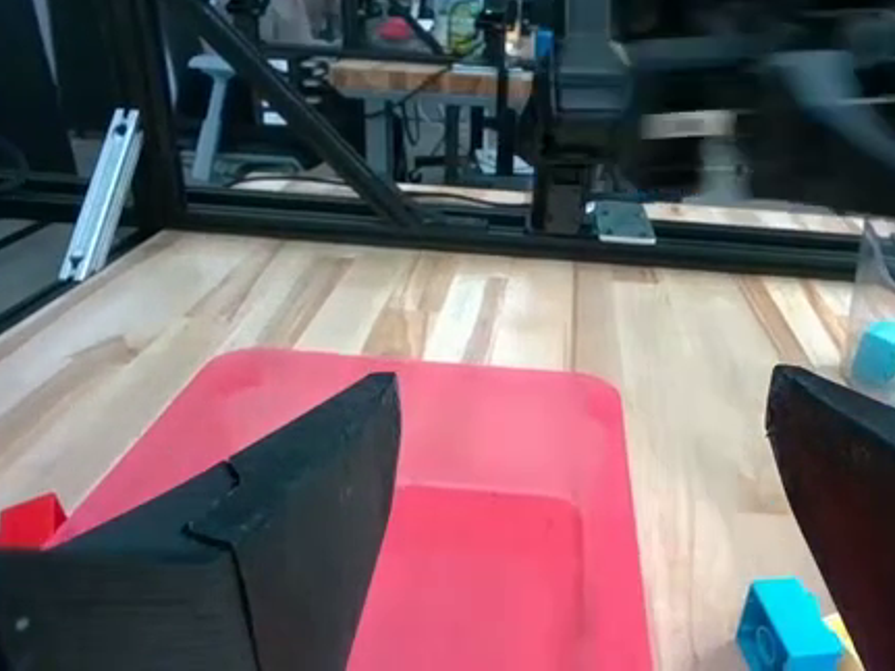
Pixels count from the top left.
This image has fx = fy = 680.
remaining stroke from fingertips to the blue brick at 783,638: 8.1 centimetres
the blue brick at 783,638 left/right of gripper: Right
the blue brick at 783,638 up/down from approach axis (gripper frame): Down by 14.0 centimetres
